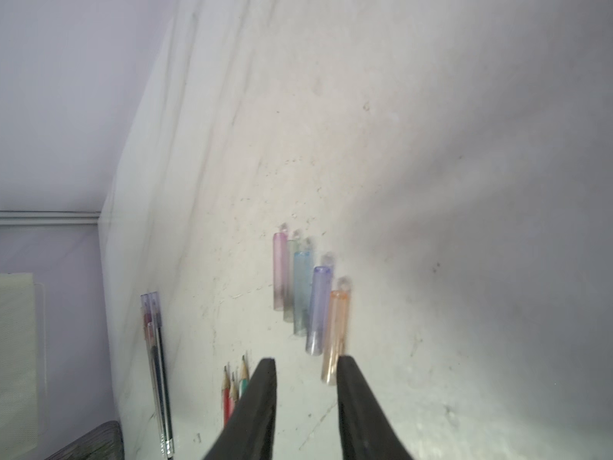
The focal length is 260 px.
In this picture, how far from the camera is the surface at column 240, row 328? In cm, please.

That's 21.8 cm.

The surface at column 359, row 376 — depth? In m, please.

0.083 m.

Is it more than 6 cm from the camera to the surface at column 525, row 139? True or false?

True

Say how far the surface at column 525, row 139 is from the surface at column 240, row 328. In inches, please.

It comes to 8.3 in.

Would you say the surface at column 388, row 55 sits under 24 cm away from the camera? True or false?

True

